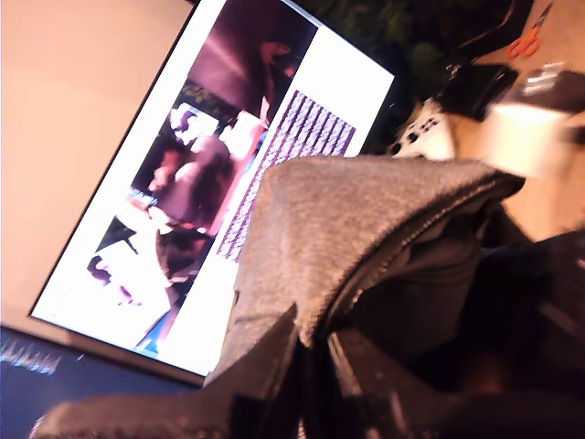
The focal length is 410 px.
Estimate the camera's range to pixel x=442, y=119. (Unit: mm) approximately 657 millimetres
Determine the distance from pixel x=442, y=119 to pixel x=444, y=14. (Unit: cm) approximately 18.0 centimetres
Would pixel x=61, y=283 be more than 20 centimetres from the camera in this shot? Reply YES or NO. YES
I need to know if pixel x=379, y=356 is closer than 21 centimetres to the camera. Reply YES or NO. YES
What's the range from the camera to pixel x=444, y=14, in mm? approximately 681 millimetres
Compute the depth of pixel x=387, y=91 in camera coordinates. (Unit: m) approximately 0.656 metres
